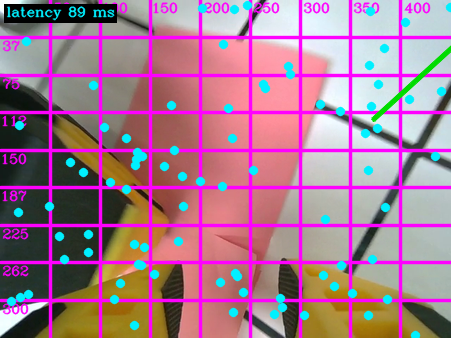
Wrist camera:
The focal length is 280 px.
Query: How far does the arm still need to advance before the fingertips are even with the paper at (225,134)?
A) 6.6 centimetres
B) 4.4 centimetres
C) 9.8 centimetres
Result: A
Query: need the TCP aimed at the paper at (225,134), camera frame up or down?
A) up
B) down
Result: A
